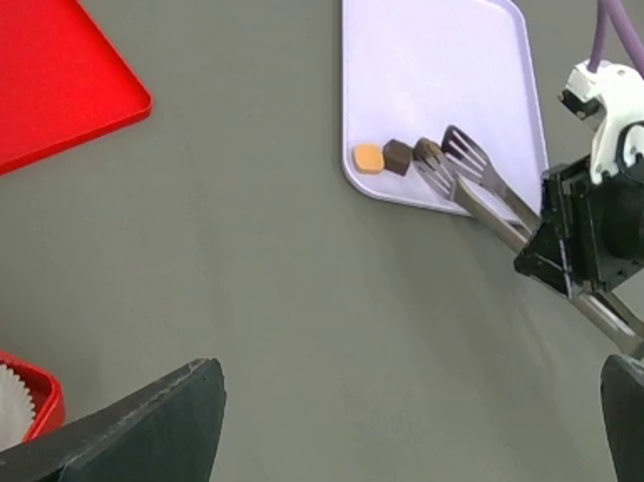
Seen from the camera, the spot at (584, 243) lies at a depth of 17.5 inches.
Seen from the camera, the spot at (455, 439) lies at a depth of 19.9 inches.
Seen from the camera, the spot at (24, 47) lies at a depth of 22.0 inches.
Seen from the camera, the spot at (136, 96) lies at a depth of 22.3 inches.
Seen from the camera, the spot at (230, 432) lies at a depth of 18.2 inches.
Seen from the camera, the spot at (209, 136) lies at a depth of 22.5 inches.
